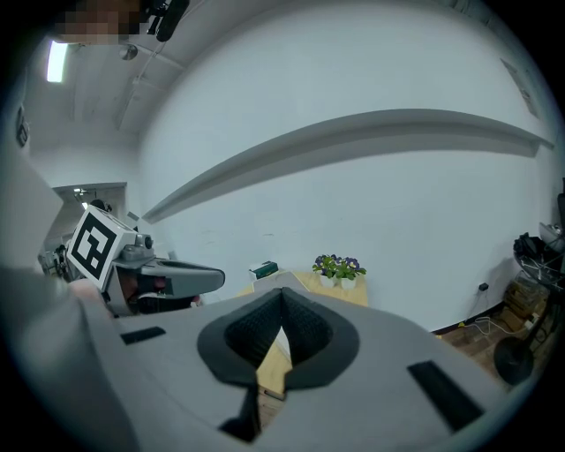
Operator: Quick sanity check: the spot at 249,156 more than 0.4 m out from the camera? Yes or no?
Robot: yes
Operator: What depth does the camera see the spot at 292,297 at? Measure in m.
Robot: I'd estimate 0.091 m.
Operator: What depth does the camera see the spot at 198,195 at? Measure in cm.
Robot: Estimated at 104.8 cm.
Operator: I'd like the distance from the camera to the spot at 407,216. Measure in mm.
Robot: Roughly 526 mm from the viewpoint.
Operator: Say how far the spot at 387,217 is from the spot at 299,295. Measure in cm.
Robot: 70.1 cm or so.
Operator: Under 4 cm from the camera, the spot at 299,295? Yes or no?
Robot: no
